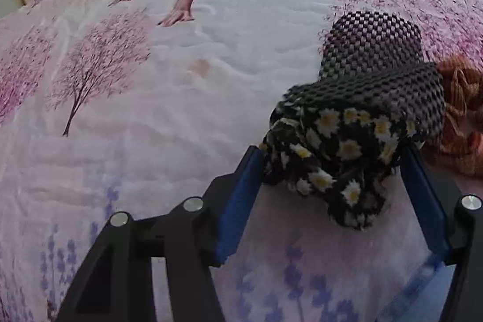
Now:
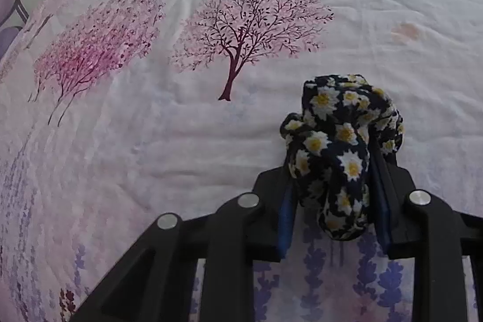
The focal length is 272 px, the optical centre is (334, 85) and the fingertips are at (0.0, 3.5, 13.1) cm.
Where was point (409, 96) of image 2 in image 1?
[173, 137]
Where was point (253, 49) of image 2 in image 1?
[88, 91]
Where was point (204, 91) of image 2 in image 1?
[57, 127]
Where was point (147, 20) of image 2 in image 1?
[40, 61]
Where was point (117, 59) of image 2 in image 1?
[18, 97]
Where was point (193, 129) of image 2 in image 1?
[48, 157]
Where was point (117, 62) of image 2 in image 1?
[18, 100]
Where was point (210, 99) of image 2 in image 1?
[59, 133]
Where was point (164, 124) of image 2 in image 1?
[35, 152]
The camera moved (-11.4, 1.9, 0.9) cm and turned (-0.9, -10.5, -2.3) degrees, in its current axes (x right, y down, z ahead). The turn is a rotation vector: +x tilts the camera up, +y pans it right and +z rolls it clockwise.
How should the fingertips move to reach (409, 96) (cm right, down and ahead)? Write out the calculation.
Same point in image 1: (173, 137)
Lens distortion: too large to triangulate
Depth ≈ 15.0 cm
Right of the camera ≈ 4.3 cm
Down from the camera ≈ 0.6 cm
Offset = (right, down, depth) - fingertips = (4.3, 0.6, 15.0) - (0.0, 3.5, 13.1) = (4.3, -2.9, 1.9) cm
Is that point where the fingertips would close? no
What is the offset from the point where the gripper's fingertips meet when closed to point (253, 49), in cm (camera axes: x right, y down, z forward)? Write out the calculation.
Same point in image 1: (88, 91)
Lens distortion: too large to triangulate
Depth ≈ 17.8 cm
Right of the camera ≈ -5.5 cm
Down from the camera ≈ -2.4 cm
Offset = (right, down, depth) - fingertips = (-5.5, -2.4, 17.8) - (0.0, 3.5, 13.1) = (-5.5, -5.9, 4.7) cm
Is that point where the fingertips would close? no
